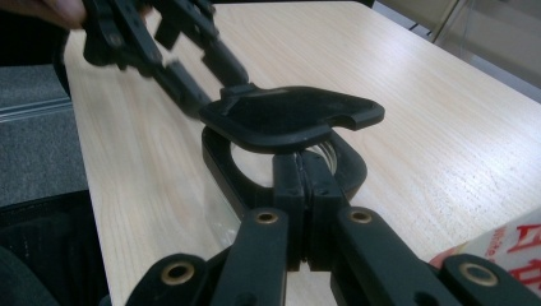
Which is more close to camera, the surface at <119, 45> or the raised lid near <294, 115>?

the raised lid near <294, 115>

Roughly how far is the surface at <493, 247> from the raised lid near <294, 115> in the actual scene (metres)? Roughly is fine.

0.10 metres

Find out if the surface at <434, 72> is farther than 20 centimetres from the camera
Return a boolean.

true

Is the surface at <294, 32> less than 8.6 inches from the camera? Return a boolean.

false

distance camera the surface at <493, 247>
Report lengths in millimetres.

115 millimetres

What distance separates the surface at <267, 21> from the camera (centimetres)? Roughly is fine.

46 centimetres

